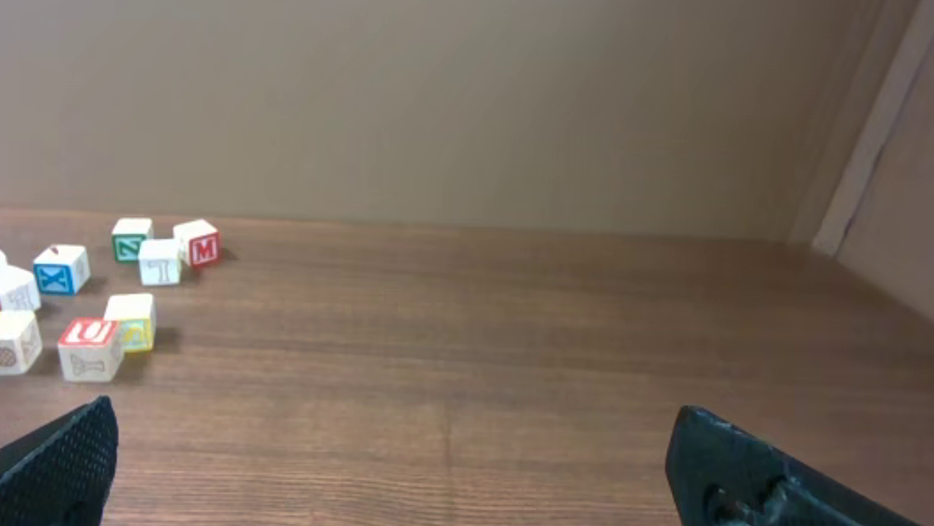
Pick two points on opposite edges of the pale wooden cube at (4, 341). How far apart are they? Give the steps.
True size ≈ 4.3 cm
Edge pixels: (3, 311), (7, 375)
Apparent size = √((7 - 3)² + (375 - 311)²) = 64 px
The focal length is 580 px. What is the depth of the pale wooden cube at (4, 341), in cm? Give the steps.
Depth = focal length × true size / apparent size = 580 × 4.3 / 64 = 39.0 cm
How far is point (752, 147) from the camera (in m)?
0.638
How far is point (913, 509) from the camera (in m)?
0.336
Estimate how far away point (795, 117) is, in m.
0.627
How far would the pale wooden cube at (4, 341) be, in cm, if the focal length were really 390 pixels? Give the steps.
Depth = focal length × true size / apparent size = 390 × 4.3 / 64 = 26.2 cm
